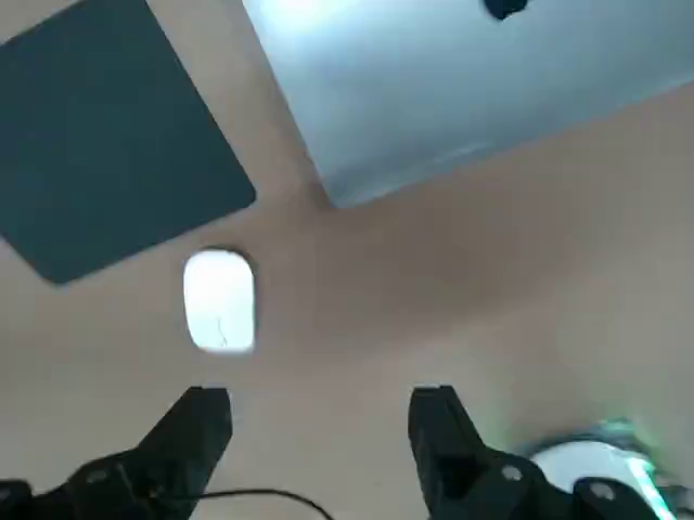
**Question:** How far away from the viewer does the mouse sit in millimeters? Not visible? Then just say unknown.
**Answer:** 368 millimetres, roughly.

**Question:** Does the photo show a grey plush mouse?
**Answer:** No.

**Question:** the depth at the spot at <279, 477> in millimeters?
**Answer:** I'd estimate 536 millimetres.

